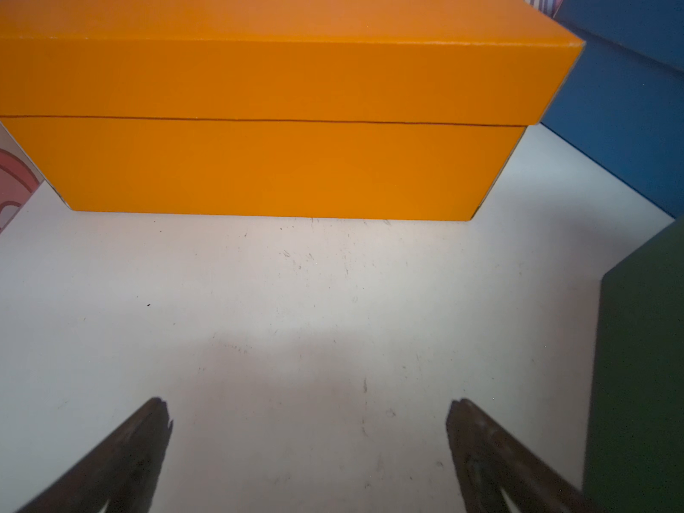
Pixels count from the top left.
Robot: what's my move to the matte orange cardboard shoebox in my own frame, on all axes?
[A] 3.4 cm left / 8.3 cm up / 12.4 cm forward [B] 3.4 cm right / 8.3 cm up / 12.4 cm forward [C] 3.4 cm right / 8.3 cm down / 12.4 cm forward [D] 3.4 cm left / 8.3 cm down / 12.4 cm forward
[A] 3.4 cm left / 8.3 cm up / 12.4 cm forward
